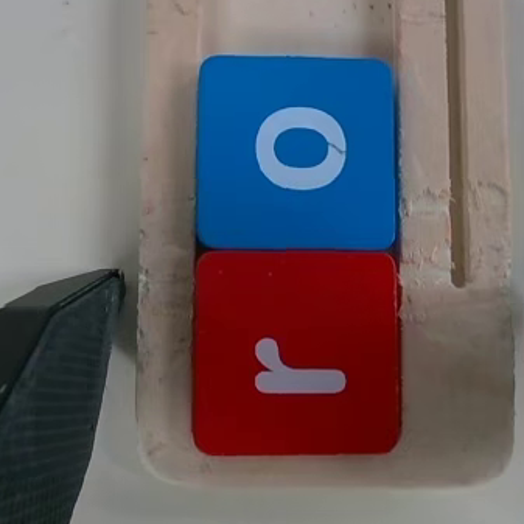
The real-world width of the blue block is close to 3.1 cm.
